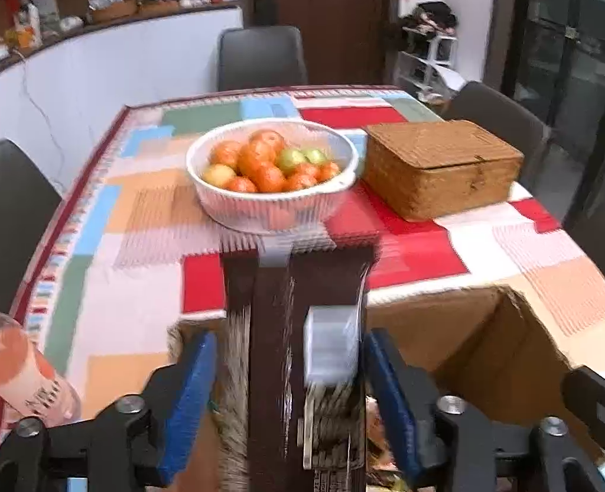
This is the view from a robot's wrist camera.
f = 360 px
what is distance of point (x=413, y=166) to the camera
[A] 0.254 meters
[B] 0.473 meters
B
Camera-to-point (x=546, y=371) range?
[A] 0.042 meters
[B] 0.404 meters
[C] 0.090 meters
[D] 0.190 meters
D
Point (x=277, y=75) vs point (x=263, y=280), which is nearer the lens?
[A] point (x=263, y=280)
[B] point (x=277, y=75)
A
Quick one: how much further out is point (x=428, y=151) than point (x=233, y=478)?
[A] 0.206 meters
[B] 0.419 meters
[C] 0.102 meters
B
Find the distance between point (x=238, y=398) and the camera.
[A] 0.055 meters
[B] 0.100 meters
B
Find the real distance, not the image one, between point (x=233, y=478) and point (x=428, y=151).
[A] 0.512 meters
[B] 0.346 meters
A
